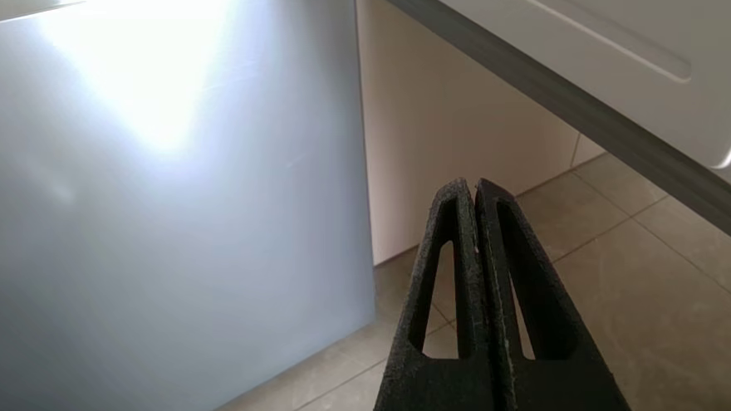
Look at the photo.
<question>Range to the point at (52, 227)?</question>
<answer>approx. 64.2cm</answer>
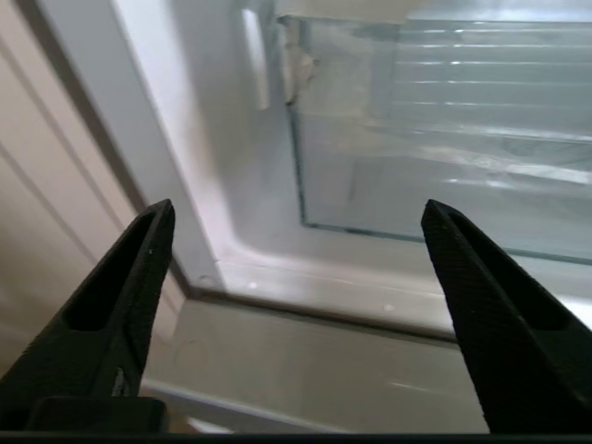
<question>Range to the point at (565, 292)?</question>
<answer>approx. 21.7cm</answer>
